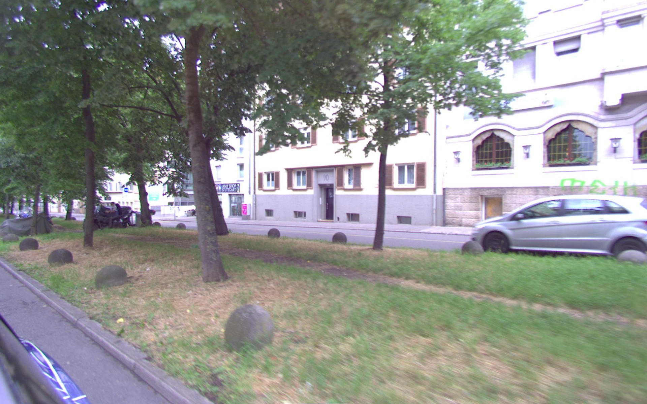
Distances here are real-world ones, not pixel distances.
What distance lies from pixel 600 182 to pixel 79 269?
17.9 meters

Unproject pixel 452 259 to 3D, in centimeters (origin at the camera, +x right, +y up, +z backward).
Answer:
(283, -120, -709)

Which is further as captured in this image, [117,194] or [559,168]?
[117,194]

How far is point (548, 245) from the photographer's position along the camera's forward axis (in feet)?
28.2

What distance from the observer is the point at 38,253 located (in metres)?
10.0

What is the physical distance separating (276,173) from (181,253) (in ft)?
59.0

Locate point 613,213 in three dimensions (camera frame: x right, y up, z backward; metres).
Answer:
(6.86, -0.28, -7.83)

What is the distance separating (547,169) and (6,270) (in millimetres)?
18900

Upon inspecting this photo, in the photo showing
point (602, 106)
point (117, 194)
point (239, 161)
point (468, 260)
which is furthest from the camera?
point (117, 194)

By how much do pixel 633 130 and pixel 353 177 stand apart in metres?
13.2

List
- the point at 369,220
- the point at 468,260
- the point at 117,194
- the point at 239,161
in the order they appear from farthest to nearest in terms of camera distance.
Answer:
the point at 117,194 → the point at 239,161 → the point at 369,220 → the point at 468,260

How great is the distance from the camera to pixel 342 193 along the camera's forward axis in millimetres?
22225

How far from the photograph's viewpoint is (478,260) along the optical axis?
672 cm

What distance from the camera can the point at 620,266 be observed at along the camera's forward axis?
17.8 feet

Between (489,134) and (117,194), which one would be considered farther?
(117,194)

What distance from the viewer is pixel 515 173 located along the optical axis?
15657 mm

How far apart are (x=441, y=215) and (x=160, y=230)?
1438cm

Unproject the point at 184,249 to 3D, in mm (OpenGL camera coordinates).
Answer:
(-3777, -1324, -9451)

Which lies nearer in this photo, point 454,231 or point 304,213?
point 454,231

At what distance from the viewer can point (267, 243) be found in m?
10.1

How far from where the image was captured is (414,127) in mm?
7613

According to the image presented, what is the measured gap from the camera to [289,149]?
25429mm

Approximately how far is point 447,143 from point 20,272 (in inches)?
684
